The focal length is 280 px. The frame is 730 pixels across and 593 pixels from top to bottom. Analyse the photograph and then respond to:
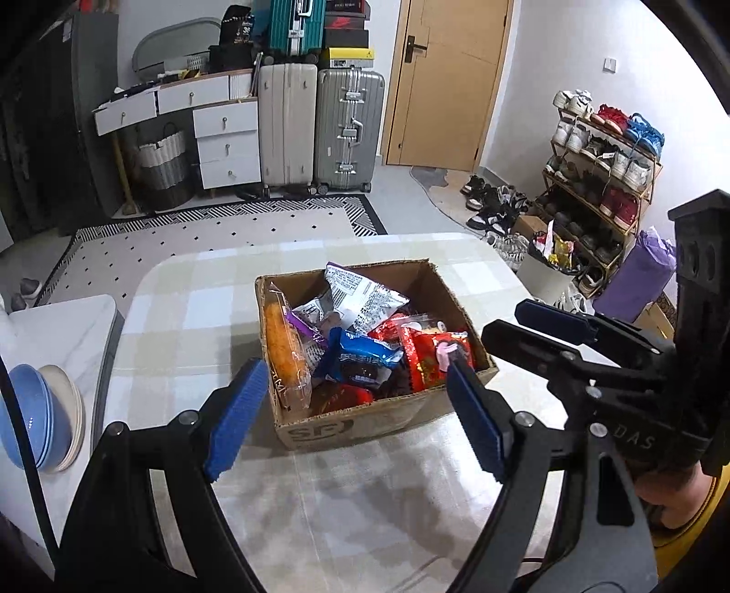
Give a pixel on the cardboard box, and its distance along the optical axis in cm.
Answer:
(365,410), 23.9 cm

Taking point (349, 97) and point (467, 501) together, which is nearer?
point (467, 501)

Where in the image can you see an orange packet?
(285, 346)

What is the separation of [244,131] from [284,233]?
0.769 meters

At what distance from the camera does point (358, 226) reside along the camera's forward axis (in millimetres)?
1676

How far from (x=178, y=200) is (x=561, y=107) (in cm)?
293.7

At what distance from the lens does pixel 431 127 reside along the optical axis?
236.9 centimetres

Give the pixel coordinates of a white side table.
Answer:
(59, 329)

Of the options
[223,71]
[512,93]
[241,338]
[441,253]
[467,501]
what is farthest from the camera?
[512,93]

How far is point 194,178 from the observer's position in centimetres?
178.6

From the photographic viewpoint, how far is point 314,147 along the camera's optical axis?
1766 millimetres

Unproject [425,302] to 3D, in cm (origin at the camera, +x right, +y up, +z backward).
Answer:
(9.9, -1.8, -39.2)

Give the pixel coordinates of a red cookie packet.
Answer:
(434, 360)

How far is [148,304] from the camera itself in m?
0.425

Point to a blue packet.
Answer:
(365, 360)

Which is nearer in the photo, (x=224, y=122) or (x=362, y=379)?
(x=362, y=379)

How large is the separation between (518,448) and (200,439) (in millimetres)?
101

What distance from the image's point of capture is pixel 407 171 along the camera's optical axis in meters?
2.497

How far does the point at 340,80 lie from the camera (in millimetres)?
1408

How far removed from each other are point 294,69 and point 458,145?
1.950 m

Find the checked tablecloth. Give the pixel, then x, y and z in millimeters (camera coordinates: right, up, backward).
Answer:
(191, 310), at (-288, -37, -431)

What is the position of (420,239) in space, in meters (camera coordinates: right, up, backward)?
(0.157, 0.122, -0.662)

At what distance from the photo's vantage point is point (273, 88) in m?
1.356
